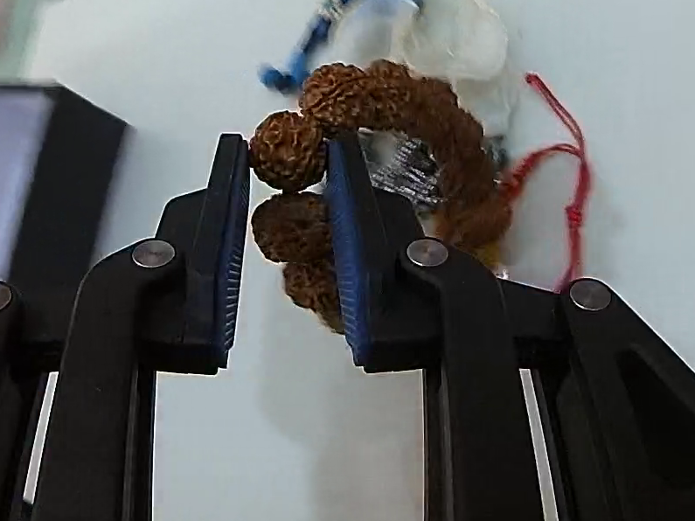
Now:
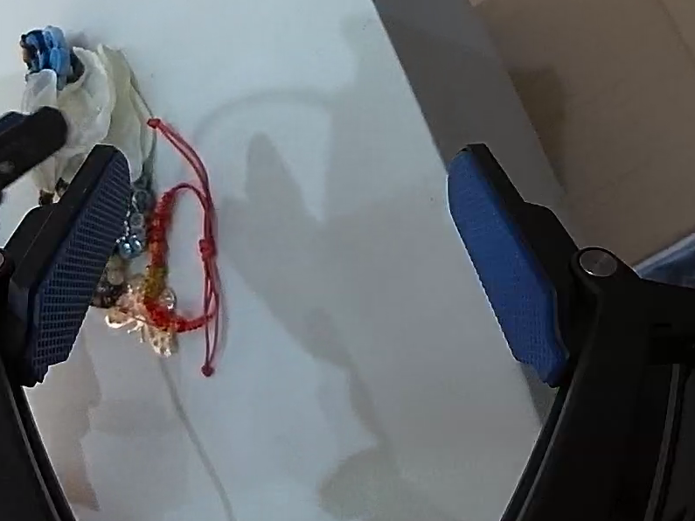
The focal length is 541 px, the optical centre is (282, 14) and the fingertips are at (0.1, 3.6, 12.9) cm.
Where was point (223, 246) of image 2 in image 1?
[588, 220]
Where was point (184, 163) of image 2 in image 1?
[560, 128]
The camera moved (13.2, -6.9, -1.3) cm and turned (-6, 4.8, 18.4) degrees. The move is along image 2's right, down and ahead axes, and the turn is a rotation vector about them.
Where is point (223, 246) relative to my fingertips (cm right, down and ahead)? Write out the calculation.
Match in image 1: (588, 220)
Lens distortion: too large to triangulate
Depth: about 19.2 cm
Right of the camera: about -2.3 cm
Down from the camera: about 8.9 cm
Offset = (right, down, depth) - fingertips = (-2.3, 8.9, 19.2) - (0.1, 3.6, 12.9) = (-2.4, 5.3, 6.3) cm
Between the fingers? no
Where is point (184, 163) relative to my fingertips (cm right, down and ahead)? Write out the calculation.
Match in image 1: (560, 128)
Lens distortion: too large to triangulate
Depth: about 21.2 cm
Right of the camera: about -4.0 cm
Down from the camera: about 6.1 cm
Offset = (right, down, depth) - fingertips = (-4.0, 6.1, 21.2) - (0.1, 3.6, 12.9) = (-4.1, 2.5, 8.3) cm
Between the fingers? no
